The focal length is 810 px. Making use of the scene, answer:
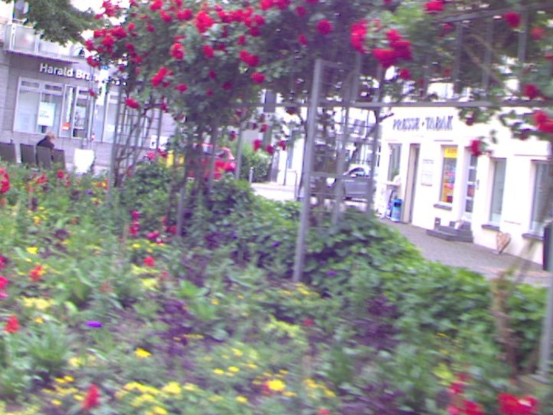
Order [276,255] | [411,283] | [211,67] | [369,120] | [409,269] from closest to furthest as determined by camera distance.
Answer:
1. [411,283]
2. [409,269]
3. [369,120]
4. [276,255]
5. [211,67]

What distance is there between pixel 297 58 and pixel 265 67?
0.33 m

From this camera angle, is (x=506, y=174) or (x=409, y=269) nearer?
(x=409, y=269)

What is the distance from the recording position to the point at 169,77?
23.4ft

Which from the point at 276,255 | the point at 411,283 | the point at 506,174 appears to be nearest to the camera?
the point at 411,283

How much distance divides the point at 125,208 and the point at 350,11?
3763mm

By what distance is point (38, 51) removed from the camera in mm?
29187

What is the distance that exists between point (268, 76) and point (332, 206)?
1106 millimetres

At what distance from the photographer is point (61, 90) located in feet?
103

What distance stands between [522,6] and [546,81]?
386 millimetres

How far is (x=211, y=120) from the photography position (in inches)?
307

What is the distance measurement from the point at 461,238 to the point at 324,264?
50.0 ft

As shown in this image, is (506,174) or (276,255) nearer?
(276,255)

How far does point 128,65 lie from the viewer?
9218 millimetres

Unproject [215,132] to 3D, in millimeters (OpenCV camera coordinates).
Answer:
(-578, -675, 7573)

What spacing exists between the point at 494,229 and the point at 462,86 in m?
15.3

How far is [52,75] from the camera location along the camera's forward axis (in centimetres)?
3056

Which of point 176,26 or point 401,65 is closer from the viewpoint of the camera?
point 401,65

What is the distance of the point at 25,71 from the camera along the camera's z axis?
98.3ft

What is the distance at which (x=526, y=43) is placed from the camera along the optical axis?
15.3ft

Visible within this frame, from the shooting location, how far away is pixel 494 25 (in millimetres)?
4582

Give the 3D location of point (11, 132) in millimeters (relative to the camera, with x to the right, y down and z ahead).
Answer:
(-9812, -2682, 29972)

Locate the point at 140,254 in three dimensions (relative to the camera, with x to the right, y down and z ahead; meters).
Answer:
(-1.01, 0.33, 6.07)
